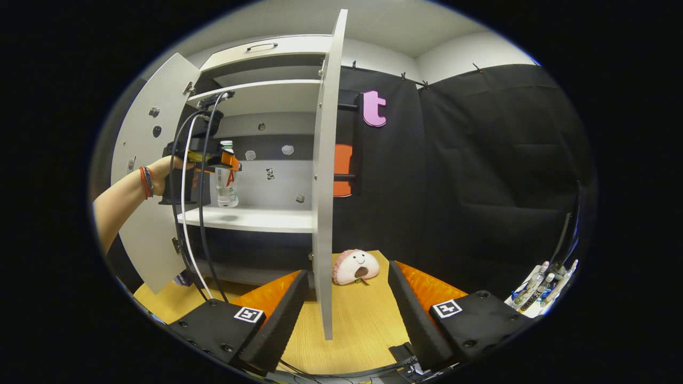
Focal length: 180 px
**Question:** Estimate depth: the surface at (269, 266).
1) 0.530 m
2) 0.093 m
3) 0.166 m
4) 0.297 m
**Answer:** 1) 0.530 m

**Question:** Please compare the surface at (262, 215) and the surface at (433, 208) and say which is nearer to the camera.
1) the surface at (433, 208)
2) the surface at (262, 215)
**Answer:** 2) the surface at (262, 215)

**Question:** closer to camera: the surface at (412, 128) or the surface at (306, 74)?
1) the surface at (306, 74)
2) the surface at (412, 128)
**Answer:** 1) the surface at (306, 74)

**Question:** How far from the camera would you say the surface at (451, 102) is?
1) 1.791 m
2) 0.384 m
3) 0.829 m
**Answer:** 3) 0.829 m

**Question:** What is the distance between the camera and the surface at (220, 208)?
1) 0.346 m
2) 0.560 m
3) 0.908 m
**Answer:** 2) 0.560 m

